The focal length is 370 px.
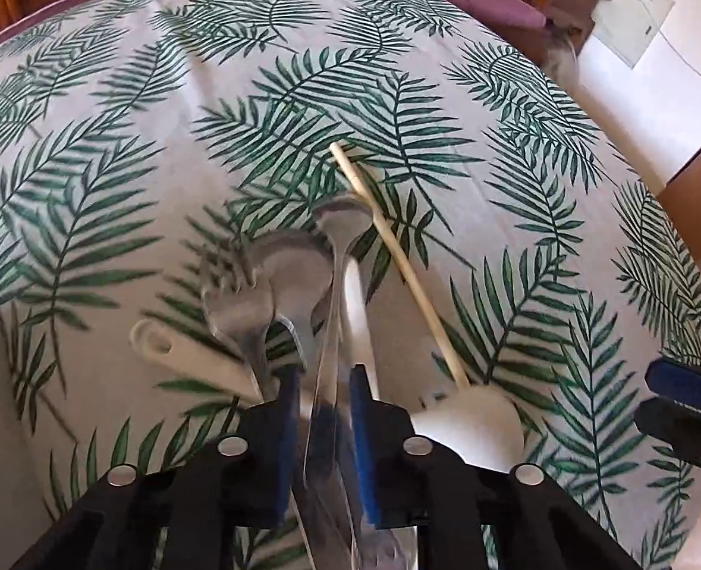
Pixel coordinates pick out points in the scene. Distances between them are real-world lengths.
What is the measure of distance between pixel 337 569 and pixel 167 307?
13.0cm

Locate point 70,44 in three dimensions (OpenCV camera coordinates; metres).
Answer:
(-0.279, -0.248, 0.228)

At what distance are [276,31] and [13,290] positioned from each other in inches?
11.13

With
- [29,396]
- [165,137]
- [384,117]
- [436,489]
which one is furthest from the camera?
[384,117]

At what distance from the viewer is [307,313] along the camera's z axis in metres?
0.143

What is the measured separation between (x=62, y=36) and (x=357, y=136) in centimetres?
36.7

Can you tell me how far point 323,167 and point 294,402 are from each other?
0.136 m

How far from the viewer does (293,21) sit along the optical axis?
0.270m

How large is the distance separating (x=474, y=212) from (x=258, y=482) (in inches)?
7.09

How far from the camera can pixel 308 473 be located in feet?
0.406

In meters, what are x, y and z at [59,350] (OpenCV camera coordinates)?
(-0.132, 0.030, 0.126)

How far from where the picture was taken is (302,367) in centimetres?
14.1

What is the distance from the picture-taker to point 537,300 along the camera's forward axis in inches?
7.17

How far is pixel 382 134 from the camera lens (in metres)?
0.214

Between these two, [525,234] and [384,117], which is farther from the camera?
[384,117]

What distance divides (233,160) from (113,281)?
0.300 feet

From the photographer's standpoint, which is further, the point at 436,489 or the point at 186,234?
the point at 186,234

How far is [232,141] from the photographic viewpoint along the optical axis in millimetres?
192

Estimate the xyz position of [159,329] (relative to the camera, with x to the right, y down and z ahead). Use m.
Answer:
(-0.081, 0.019, 0.141)

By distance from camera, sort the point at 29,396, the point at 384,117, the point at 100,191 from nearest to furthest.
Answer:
the point at 29,396
the point at 100,191
the point at 384,117

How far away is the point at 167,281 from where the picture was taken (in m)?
0.151

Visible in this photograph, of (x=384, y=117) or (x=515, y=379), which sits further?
(x=384, y=117)

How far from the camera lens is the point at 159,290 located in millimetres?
148
